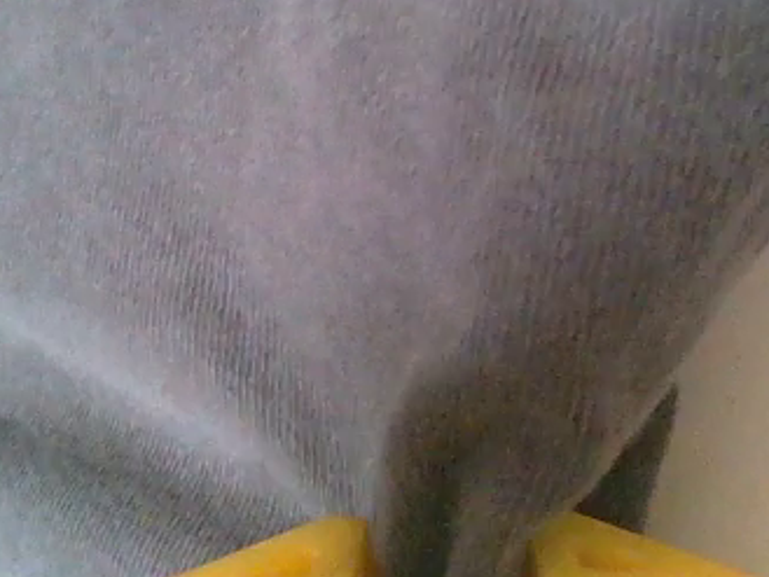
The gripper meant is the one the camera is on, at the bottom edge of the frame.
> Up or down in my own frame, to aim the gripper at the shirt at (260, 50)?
It's up.
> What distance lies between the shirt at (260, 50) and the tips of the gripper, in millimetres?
71 mm in a straight line.
